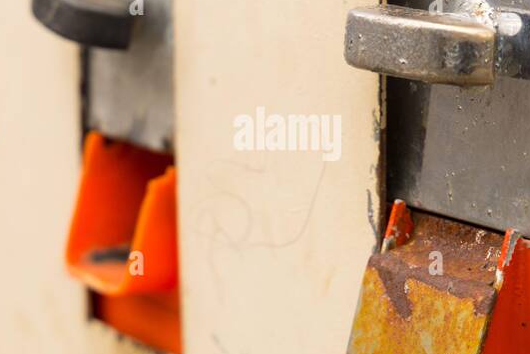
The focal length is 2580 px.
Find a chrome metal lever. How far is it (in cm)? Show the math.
Position in the image: (421, 45)
Opposite edges: (346, 33), (494, 56)
Span in pixels = sqrt((494 - 346)^2 + (56 - 33)^2) = 150 px
Physical span ≈ 3.5 cm
Depth = focal length * physical span / span in pixels = 2580 * 3.5 / 150 = 60.2 cm
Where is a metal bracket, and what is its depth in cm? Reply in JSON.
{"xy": [463, 60], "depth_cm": 60.3}
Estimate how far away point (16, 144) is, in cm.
79.6
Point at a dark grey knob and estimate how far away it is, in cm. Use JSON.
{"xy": [85, 7], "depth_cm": 71.9}
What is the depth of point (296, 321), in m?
0.688
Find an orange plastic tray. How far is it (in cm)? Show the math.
Position in the image: (130, 241)
Opposite edges: (111, 140), (145, 342)
Span in pixels = sqrt((145 - 111)^2 + (342 - 140)^2) = 205 px
Physical span ≈ 6.0 cm
Depth = focal length * physical span / span in pixels = 2580 * 6.0 / 205 = 75.5 cm
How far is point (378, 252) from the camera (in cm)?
65.2
